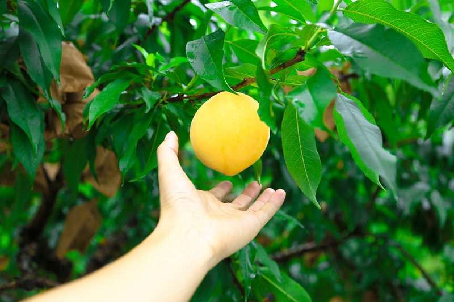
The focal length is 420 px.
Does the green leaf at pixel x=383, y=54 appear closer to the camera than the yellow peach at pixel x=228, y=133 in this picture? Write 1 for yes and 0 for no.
1
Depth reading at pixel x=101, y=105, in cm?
43.9 cm
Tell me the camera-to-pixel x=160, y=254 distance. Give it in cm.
35.4 cm
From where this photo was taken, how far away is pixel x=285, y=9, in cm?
40.4 cm
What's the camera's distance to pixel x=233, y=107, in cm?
41.1 cm
